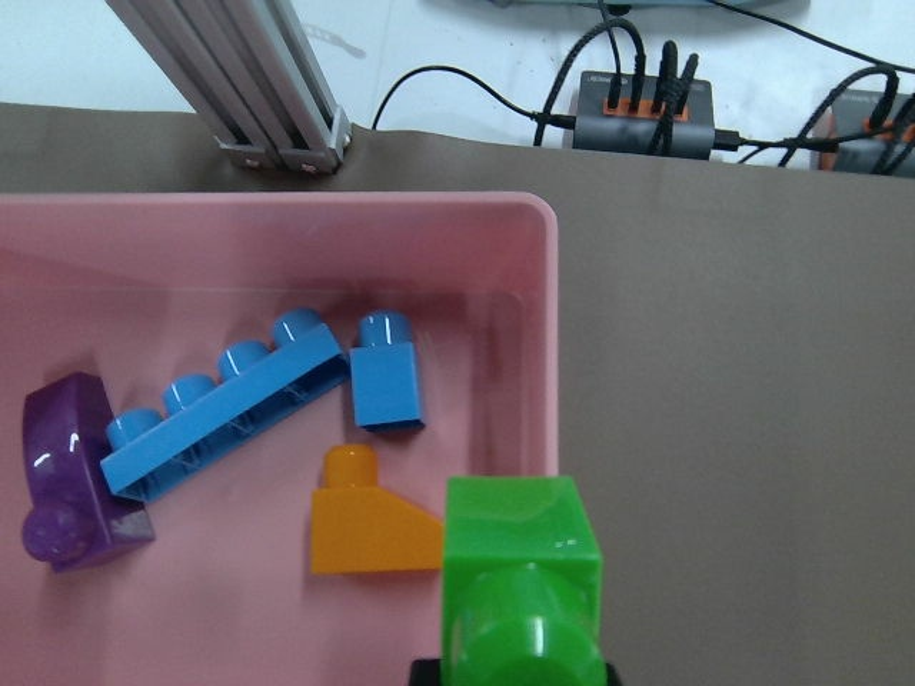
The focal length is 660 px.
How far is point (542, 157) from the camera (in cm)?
37.3
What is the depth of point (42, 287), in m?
0.377
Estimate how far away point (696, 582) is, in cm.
31.8
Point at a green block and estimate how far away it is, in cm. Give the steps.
Pixel: (522, 553)
Edge pixels: (443, 581), (601, 581)
Size in the image = 601 - 443 = 158 px
Physical size ~ 3.2 cm
Distance = focal length * physical size / size in the image = 660 * 3.2 / 158 = 13.4 cm
